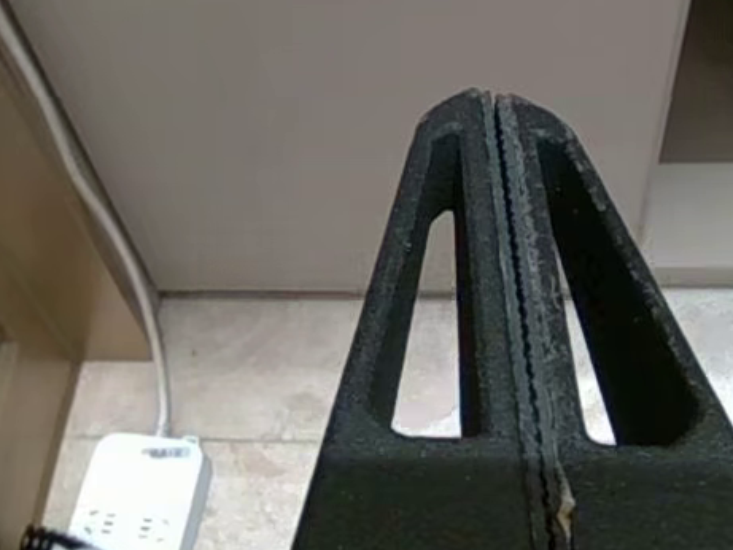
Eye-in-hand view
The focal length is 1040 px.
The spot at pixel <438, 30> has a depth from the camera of 63.5 cm.
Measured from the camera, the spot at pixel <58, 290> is 85.4 cm away.
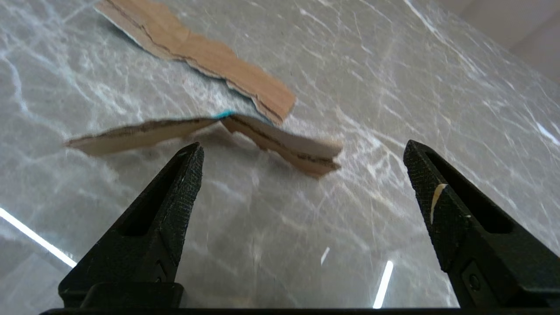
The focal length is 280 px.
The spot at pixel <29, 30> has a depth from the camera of 16.1 cm.
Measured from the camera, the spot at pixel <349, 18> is 27.9 cm away.
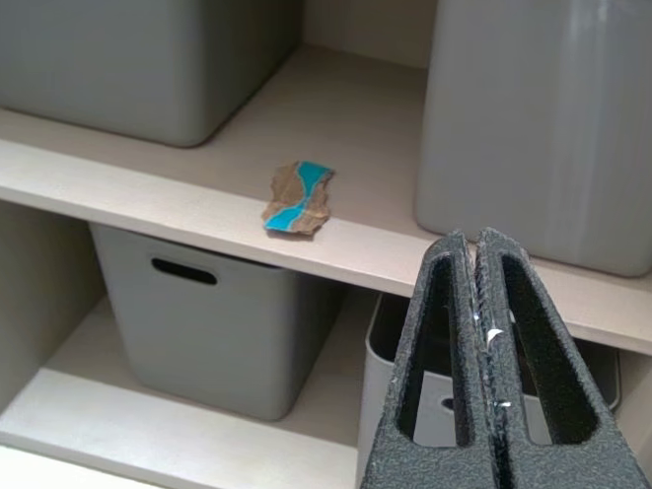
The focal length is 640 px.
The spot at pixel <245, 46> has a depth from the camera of 72.4 cm.
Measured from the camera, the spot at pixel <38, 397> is 94.0 cm away.
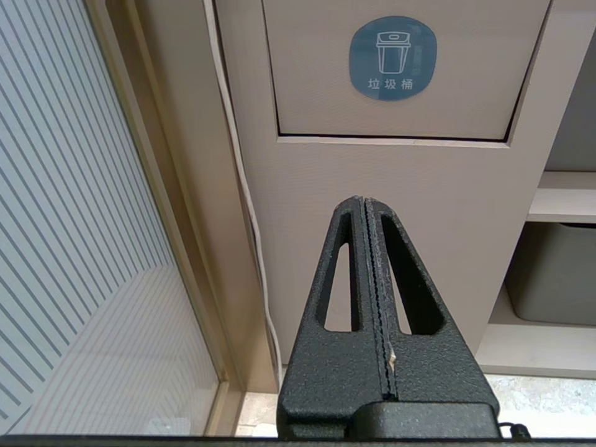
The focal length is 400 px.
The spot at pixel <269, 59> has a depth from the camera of 48.2 cm.
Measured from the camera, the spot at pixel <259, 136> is 54.6 cm away.
